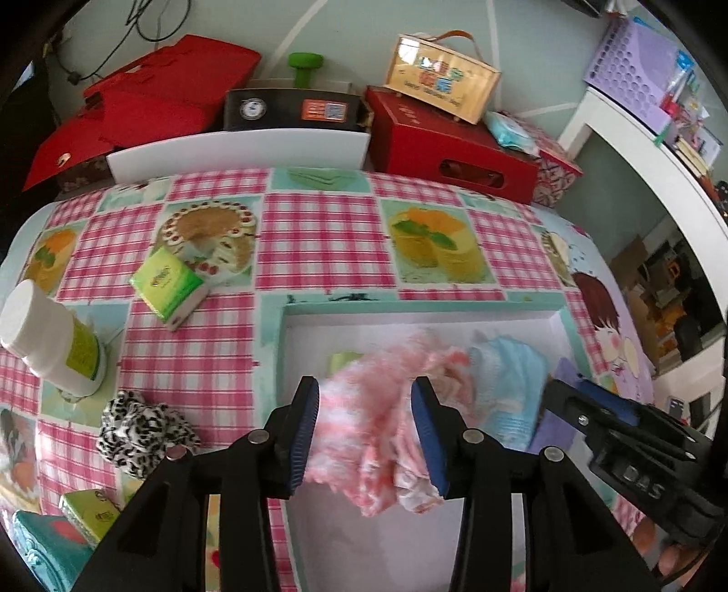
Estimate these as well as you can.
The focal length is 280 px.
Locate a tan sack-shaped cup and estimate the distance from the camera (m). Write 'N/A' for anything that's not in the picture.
N/A
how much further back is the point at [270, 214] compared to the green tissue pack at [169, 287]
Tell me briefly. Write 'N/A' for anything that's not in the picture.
The point at [270, 214] sits 0.078 m further back.
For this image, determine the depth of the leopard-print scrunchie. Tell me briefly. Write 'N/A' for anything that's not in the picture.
0.110 m or so.
